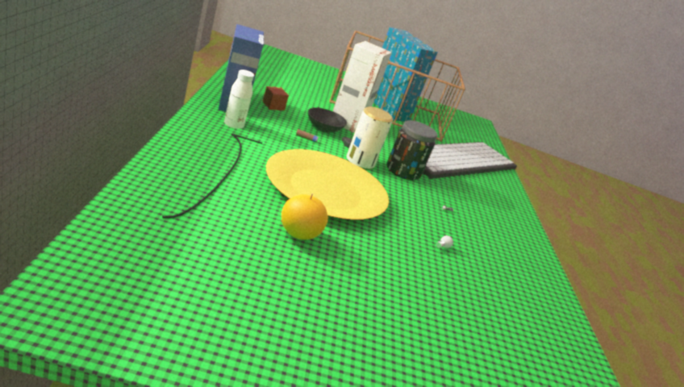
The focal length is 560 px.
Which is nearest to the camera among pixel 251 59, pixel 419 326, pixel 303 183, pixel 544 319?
pixel 419 326

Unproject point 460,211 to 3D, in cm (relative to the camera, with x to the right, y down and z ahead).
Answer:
(25.1, 3.9, 117.9)

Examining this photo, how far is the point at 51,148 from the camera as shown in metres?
1.013

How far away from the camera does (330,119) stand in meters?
1.359

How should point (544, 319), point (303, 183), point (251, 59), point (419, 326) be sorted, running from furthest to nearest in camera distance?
point (251, 59) → point (303, 183) → point (544, 319) → point (419, 326)

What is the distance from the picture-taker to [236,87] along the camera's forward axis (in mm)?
1142

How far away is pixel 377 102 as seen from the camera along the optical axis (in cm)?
160.3

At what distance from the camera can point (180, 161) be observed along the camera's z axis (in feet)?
3.258

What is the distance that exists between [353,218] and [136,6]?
686mm

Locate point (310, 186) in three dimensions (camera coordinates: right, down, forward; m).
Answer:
(-0.061, -0.013, 1.057)

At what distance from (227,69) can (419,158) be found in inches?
17.79

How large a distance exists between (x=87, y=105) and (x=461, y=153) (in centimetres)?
88.3

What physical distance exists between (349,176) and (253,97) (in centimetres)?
37.9

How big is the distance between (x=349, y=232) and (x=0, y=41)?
1.942 feet

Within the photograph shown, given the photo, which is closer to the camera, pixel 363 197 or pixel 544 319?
pixel 544 319

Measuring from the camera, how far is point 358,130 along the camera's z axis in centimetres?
118.1

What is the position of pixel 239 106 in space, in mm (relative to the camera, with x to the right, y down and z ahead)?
(-214, -182, 1156)

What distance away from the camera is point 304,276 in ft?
2.708

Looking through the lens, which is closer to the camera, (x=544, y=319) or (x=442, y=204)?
(x=544, y=319)

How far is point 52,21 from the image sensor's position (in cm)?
87.6

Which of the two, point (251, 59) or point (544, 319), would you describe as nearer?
point (544, 319)

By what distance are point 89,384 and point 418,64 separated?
3.722 feet

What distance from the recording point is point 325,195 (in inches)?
41.19
